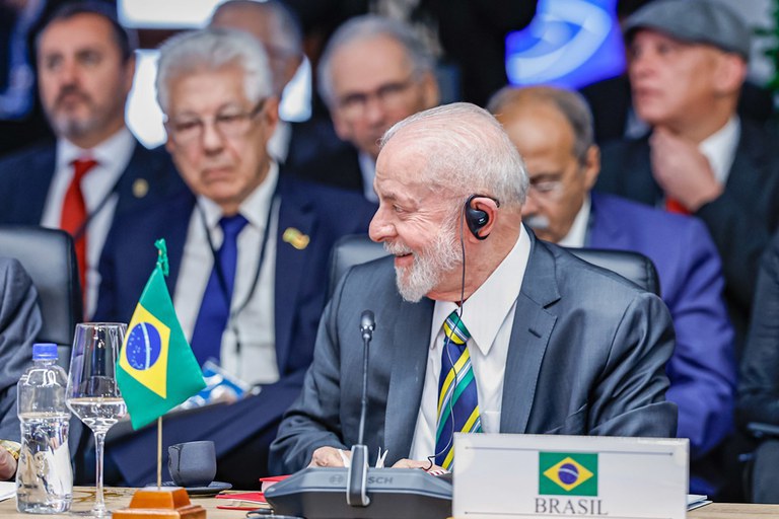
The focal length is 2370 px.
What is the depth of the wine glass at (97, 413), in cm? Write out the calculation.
Opposite edges: (95, 323), (95, 515)
Actual size ≈ 33.4 cm
Size in pixels = 515 - 323 = 192 px
Depth = focal length × actual size / size in pixels = 2370 × 33.4 / 192 = 412.3 cm
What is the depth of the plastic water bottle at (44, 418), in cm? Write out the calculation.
Opposite edges: (45, 343), (44, 513)
Actual size ≈ 30.4 cm
Size in pixels = √((45 - 44)² + (513 - 343)²) = 170 px
Depth = focal length × actual size / size in pixels = 2370 × 30.4 / 170 = 423.8 cm
